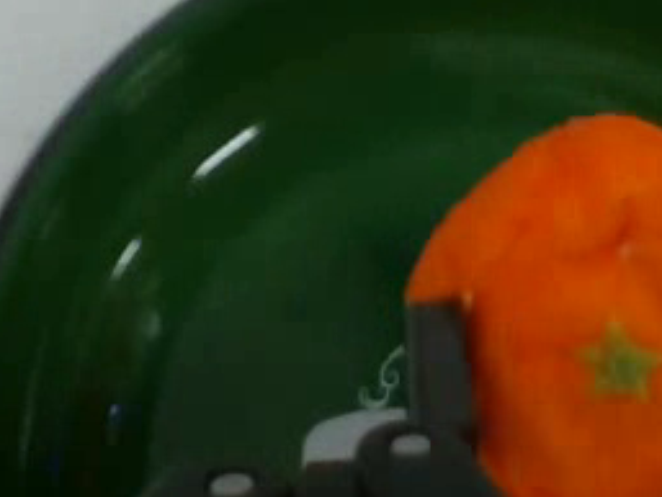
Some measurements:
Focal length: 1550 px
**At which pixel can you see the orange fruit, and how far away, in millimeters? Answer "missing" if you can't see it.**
column 622, row 356, 186 millimeters

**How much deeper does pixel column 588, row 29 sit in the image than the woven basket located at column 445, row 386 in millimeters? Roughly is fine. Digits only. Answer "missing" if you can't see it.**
missing

